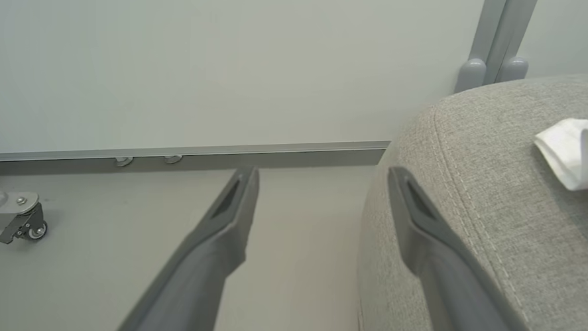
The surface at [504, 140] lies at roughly 0.185 metres from the camera.
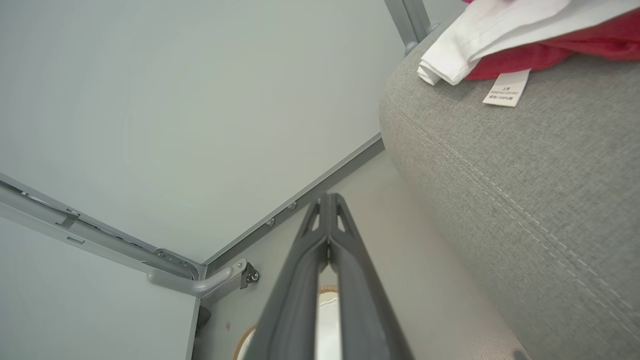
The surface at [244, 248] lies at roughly 0.920 metres from the camera.
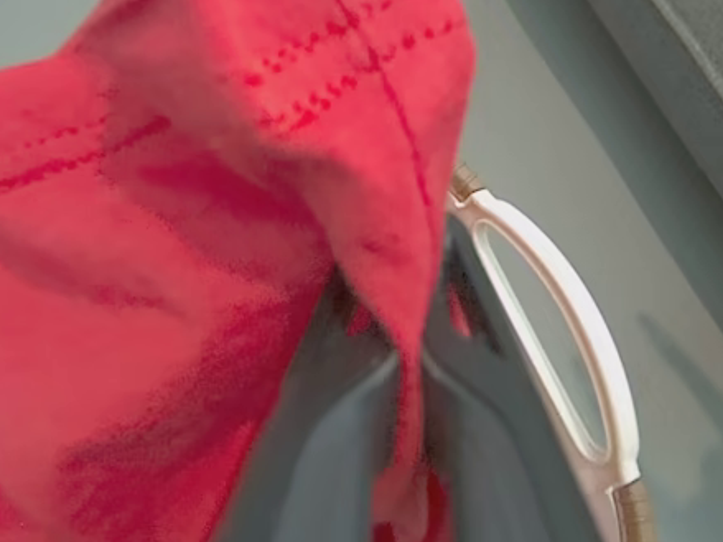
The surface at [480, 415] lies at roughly 0.077 metres from the camera.
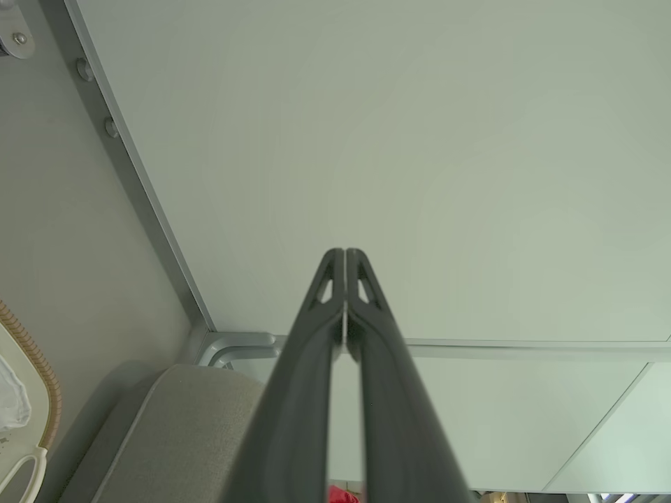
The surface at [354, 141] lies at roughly 0.555 metres from the camera.
